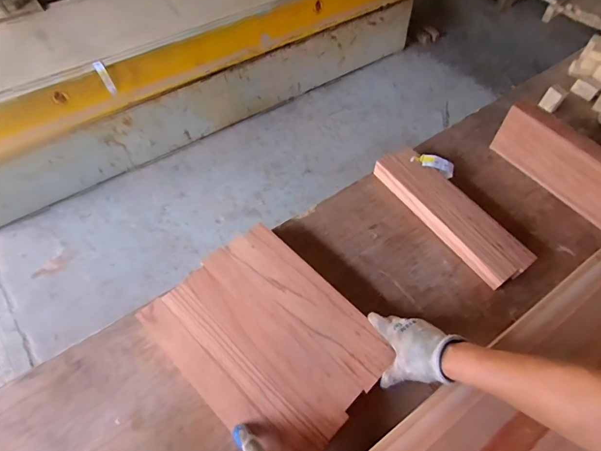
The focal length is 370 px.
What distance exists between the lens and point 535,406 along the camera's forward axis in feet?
1.322

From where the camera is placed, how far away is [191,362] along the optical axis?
617 mm

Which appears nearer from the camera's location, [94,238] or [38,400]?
[38,400]

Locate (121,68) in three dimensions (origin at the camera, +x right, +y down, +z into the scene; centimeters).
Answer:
(-67.0, -59.5, 151.1)

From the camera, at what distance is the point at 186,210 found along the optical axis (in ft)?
5.605

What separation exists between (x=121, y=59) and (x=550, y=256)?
1.568 metres

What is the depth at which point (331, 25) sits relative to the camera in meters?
1.825

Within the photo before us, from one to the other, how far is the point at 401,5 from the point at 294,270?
5.484 feet

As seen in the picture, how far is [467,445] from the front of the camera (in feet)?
1.605

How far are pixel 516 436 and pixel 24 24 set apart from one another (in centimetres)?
206.5

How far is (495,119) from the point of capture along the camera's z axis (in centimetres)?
89.9

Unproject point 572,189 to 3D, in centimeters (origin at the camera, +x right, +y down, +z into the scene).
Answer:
(58.7, -7.7, 75.2)

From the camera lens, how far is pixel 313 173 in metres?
1.790

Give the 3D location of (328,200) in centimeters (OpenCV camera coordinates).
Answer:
(6.9, -5.6, 85.4)

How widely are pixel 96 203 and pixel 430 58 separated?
1.830 meters

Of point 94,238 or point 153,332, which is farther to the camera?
point 94,238

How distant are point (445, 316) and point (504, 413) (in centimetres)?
21.4

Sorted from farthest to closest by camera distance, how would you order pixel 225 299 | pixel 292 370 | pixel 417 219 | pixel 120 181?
pixel 120 181 → pixel 417 219 → pixel 225 299 → pixel 292 370

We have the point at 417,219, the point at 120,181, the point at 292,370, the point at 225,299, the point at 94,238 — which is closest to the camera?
the point at 292,370

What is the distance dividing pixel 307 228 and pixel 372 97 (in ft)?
4.618

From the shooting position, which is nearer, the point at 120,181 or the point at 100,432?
the point at 100,432

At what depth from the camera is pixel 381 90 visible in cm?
198.9

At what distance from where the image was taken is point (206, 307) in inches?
26.26
